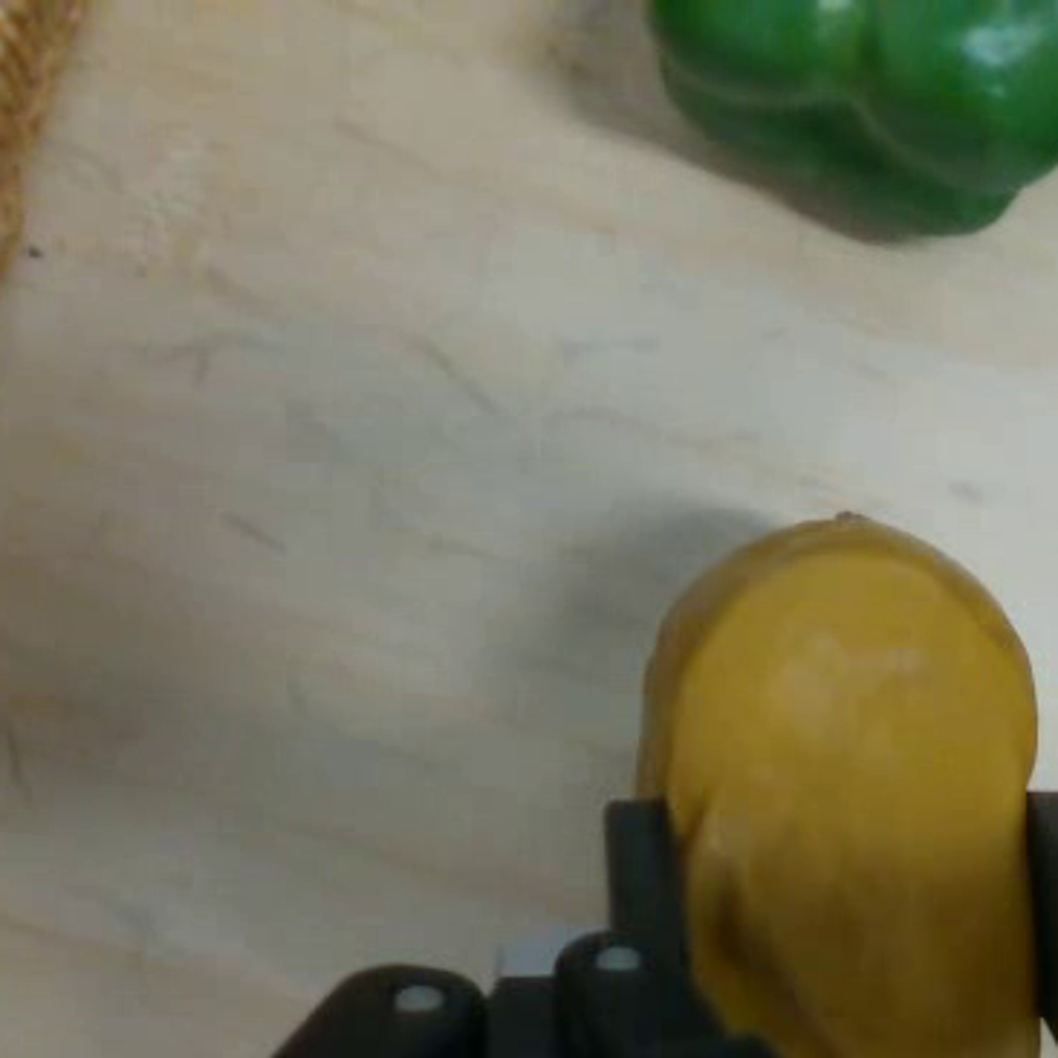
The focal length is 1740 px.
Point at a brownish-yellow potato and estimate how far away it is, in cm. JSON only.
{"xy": [842, 721], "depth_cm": 18.5}
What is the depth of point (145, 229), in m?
0.272
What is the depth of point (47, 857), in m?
0.267
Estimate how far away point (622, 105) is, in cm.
27.0
